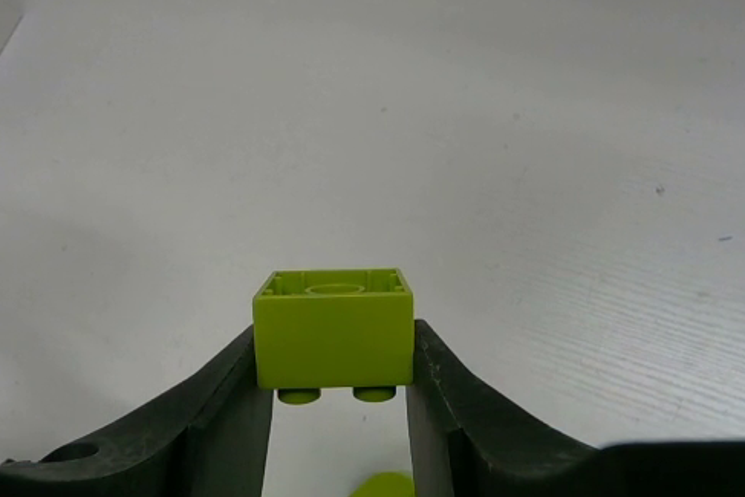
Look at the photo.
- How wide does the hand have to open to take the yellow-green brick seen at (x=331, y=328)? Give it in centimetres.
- About 3.2cm.
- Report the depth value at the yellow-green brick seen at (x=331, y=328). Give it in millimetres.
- About 121mm.
